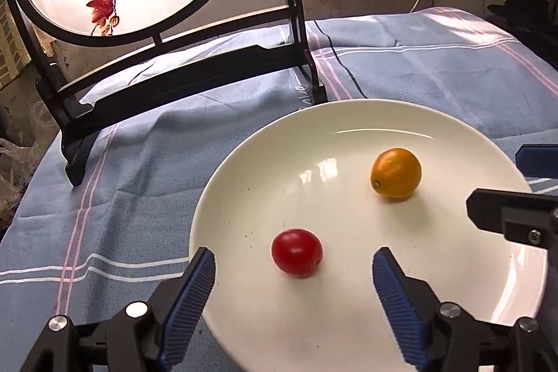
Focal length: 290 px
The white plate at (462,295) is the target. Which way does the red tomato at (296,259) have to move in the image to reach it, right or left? right
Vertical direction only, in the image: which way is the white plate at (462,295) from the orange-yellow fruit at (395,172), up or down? down
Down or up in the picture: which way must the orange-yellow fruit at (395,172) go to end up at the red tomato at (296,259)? down
